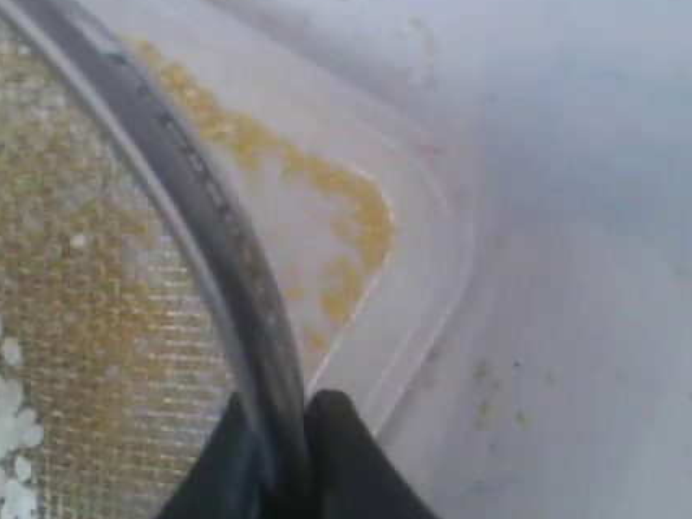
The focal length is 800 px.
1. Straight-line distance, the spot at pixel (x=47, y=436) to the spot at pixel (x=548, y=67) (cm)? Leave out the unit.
12.5
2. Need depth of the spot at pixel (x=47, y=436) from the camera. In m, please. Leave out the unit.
0.142
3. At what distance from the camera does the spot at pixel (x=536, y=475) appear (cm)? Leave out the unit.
19.4
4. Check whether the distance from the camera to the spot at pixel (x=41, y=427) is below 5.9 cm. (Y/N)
N.
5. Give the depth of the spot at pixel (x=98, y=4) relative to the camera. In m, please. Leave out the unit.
0.174
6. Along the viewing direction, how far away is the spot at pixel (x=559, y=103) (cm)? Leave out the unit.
17.5
